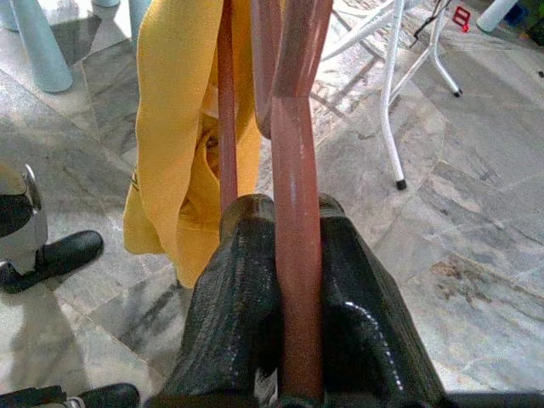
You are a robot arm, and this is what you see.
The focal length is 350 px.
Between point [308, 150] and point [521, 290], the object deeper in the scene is point [521, 290].
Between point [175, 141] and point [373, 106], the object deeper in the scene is point [373, 106].
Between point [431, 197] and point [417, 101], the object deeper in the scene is point [417, 101].
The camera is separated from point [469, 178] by 43.6 inches.
